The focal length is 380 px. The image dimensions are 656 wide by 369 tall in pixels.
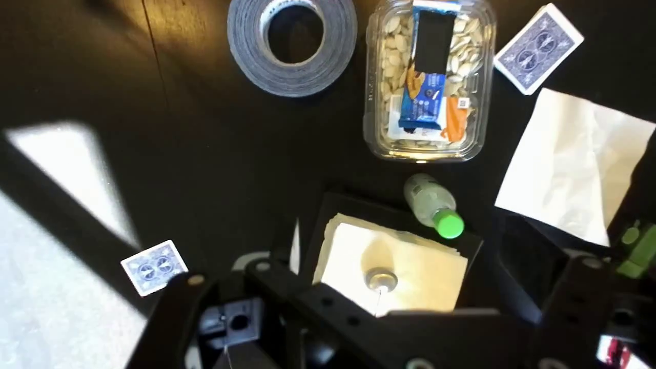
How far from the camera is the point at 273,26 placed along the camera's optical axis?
48.8 centimetres

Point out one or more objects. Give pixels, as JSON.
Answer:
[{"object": "clear plastic tub", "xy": [419, 155]}]

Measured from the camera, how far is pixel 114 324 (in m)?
0.60

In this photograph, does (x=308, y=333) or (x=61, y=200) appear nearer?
(x=308, y=333)

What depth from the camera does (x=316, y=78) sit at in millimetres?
460

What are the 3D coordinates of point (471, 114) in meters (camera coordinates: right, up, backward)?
(0.165, 0.084, -0.441)

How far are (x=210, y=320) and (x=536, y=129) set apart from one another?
0.51m

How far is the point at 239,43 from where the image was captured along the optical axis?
456mm

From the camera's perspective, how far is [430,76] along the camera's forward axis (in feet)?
1.38

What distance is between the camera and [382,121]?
448 millimetres

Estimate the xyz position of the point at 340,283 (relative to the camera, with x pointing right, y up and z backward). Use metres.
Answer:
(0.013, -0.119, -0.458)

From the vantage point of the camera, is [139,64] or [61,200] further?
[61,200]

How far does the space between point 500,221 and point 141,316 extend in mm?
565

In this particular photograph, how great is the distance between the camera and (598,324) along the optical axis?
84 mm

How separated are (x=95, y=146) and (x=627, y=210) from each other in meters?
0.75

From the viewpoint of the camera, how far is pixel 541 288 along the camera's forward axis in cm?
13.0

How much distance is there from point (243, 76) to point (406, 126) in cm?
23.2

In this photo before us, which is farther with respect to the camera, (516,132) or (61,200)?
(61,200)
